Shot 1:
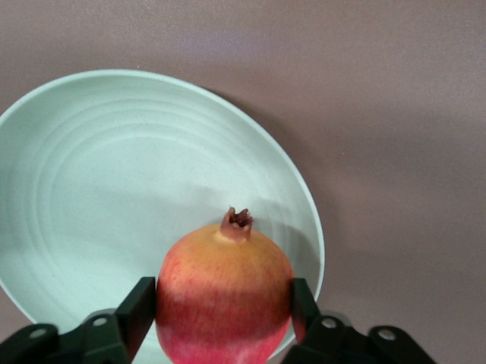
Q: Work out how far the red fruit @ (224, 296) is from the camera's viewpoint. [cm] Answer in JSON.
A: {"answer_cm": 12}
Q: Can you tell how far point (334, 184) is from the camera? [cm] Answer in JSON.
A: {"answer_cm": 18}
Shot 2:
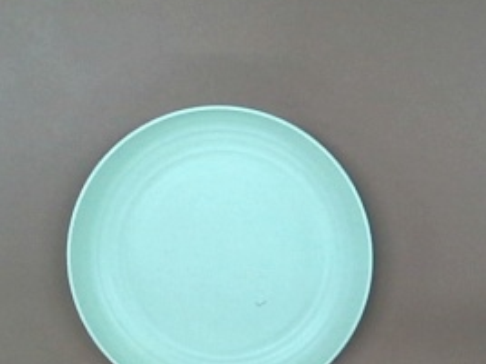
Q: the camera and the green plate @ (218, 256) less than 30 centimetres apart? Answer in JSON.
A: {"answer": false}
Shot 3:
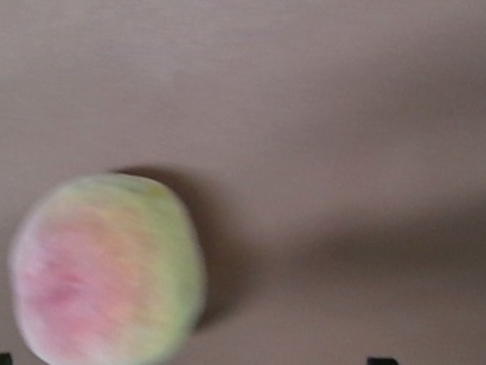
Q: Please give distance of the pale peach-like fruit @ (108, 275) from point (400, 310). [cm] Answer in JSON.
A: {"answer_cm": 12}
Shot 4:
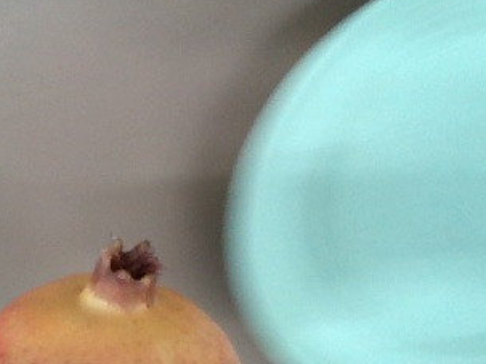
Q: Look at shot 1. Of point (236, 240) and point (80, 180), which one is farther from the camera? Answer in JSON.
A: {"answer": "point (80, 180)"}
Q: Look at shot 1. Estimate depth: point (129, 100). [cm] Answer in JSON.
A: {"answer_cm": 16}
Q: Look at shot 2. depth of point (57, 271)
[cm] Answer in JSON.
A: {"answer_cm": 55}
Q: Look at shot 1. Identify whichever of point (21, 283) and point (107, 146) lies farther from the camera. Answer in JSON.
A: {"answer": "point (21, 283)"}
